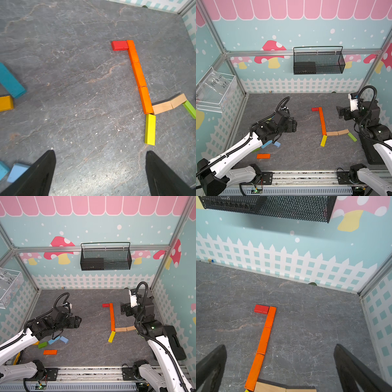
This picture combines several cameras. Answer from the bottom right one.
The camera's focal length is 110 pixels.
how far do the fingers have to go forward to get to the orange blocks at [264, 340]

About 22.3 centimeters.

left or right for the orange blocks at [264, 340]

Left.

